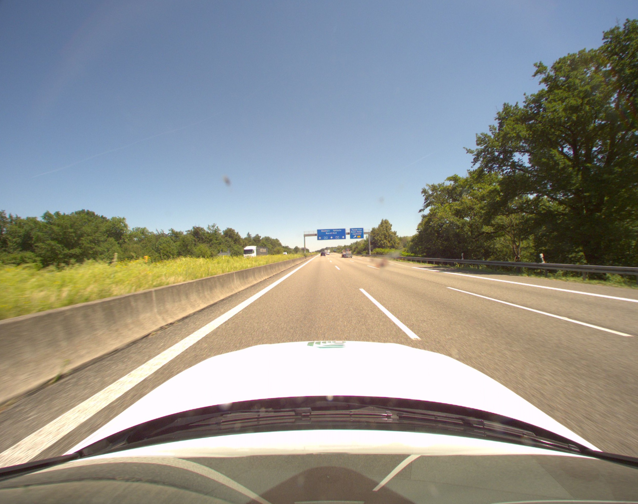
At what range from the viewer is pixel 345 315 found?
5689 millimetres

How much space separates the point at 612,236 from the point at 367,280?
1407cm

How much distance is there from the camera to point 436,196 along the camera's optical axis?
135 feet

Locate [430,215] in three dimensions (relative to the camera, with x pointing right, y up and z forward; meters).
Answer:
(16.20, 5.18, 36.13)

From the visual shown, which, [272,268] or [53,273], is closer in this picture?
[53,273]

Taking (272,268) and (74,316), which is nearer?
(74,316)

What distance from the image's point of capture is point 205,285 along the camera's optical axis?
7.05 metres

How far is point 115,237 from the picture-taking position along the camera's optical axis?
2968 inches

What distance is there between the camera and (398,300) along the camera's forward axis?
24.4ft

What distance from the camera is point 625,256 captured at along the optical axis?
14.9m

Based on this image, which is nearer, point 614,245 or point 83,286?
point 83,286

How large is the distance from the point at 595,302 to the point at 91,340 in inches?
454

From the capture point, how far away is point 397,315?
567 cm

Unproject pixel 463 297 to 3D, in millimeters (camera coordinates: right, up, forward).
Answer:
(4650, -1526, 7925)

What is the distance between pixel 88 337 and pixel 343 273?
1495cm

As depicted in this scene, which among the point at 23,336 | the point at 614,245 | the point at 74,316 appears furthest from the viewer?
the point at 614,245

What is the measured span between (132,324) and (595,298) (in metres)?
12.1

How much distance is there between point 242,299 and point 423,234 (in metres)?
34.2

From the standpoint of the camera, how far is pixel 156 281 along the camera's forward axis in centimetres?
578

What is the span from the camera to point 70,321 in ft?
10.7

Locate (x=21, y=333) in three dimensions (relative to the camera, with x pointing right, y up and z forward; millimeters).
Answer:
(-3426, -934, 2711)

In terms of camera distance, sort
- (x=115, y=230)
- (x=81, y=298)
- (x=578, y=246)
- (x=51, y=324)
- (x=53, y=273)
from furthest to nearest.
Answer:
1. (x=115, y=230)
2. (x=578, y=246)
3. (x=53, y=273)
4. (x=81, y=298)
5. (x=51, y=324)

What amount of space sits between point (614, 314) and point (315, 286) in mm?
8881
